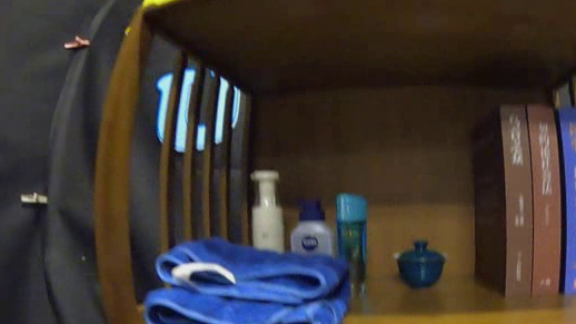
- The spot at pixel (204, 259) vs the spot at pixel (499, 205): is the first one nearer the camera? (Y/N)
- Y
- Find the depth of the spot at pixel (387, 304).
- Somewhere near 362 millimeters.
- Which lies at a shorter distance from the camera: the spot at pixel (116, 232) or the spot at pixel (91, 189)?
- The spot at pixel (116, 232) is nearer.
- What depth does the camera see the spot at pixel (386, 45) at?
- Roughly 455 millimeters.
